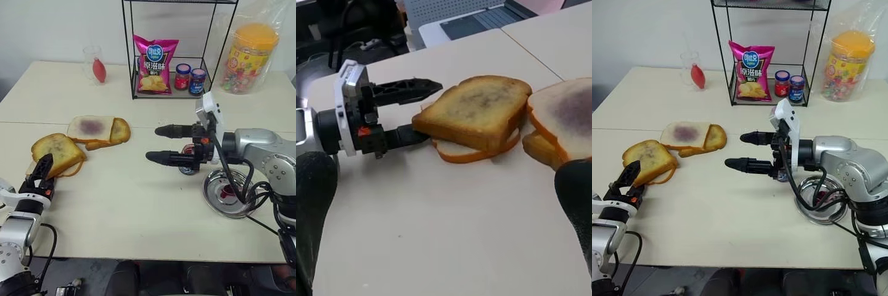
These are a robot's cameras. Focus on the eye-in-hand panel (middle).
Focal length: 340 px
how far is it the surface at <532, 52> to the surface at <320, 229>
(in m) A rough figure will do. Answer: 0.57
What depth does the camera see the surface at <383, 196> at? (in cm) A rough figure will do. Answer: 38
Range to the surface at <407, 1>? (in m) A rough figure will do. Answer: 1.52
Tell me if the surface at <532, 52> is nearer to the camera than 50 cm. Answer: no
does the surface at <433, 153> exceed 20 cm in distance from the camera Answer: yes
